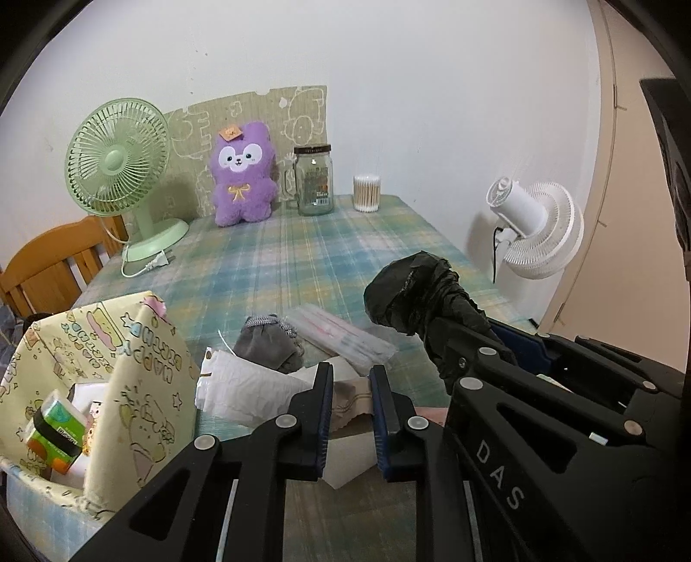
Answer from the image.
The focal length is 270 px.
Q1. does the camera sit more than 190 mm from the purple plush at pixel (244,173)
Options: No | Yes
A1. Yes

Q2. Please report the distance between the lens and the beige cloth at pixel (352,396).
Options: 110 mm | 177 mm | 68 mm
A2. 110 mm

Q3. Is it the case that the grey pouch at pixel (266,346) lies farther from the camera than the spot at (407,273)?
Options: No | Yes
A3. Yes

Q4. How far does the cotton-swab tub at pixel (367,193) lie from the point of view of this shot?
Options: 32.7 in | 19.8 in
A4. 19.8 in

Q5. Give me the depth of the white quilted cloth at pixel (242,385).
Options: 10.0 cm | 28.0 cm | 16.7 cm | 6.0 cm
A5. 10.0 cm

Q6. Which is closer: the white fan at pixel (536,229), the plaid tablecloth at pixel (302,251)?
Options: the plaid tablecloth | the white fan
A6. the plaid tablecloth

